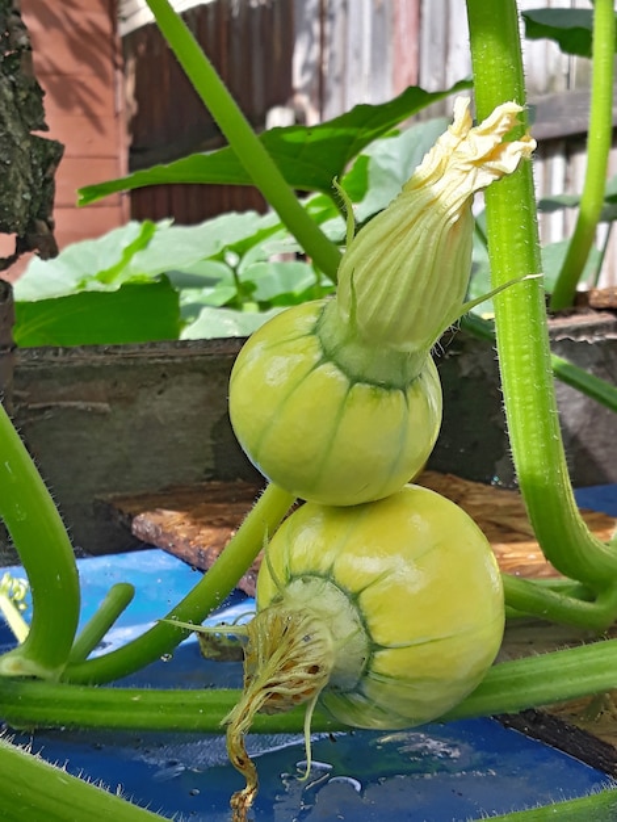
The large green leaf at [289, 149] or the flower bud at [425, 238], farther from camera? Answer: large green leaf
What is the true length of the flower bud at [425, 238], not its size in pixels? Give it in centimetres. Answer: 7.3
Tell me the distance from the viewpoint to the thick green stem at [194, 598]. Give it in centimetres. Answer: 59.8
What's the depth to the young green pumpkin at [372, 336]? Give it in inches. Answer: 19.2
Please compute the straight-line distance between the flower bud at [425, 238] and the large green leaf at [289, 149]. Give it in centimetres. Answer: 49.4
